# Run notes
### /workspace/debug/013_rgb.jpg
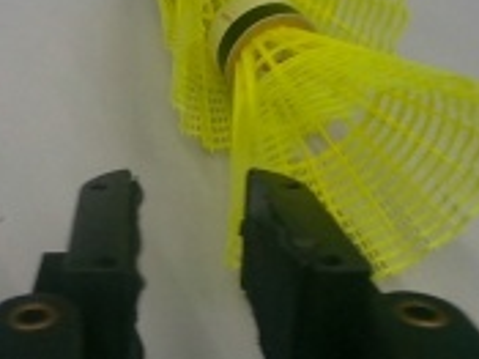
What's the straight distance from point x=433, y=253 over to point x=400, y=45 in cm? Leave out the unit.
8.1
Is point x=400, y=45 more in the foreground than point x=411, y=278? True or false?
false
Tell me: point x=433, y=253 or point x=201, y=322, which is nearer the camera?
point x=201, y=322
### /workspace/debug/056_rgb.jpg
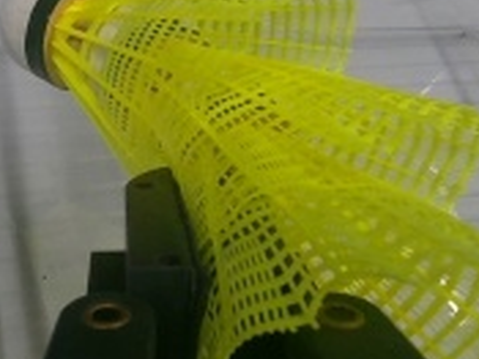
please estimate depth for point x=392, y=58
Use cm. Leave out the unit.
27.8
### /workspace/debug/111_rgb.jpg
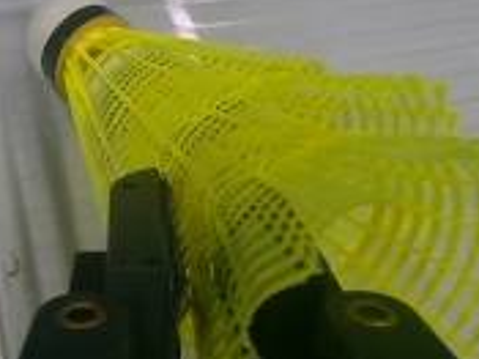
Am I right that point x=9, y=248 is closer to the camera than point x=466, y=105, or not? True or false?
true
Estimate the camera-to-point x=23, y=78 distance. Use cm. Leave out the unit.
17.2
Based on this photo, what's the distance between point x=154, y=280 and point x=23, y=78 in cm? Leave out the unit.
12.0
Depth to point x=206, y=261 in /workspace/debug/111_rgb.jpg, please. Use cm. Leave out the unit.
8.6
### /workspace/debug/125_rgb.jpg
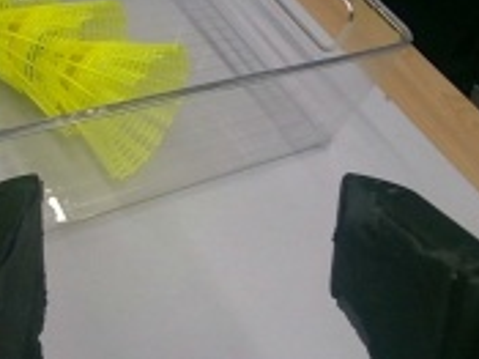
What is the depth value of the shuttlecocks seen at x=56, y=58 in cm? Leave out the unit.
25.1
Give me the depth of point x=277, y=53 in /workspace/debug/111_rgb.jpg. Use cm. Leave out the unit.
20.3
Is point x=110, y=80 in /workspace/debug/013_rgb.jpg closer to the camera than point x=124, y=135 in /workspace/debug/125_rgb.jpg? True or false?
true
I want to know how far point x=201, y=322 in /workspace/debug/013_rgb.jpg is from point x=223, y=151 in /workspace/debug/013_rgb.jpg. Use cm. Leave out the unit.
5.1
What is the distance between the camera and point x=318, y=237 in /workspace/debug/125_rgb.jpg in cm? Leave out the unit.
30.7
